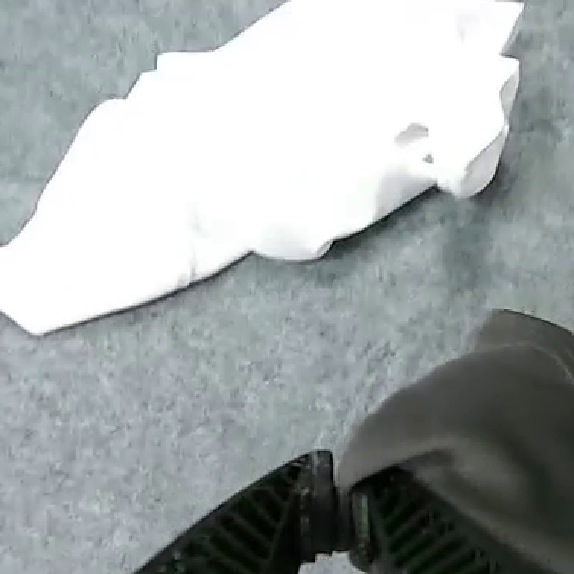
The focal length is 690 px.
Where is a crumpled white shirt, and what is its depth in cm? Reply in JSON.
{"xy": [261, 145], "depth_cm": 30.8}
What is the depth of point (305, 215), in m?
0.307
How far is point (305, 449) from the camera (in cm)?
31.7
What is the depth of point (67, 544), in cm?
31.5
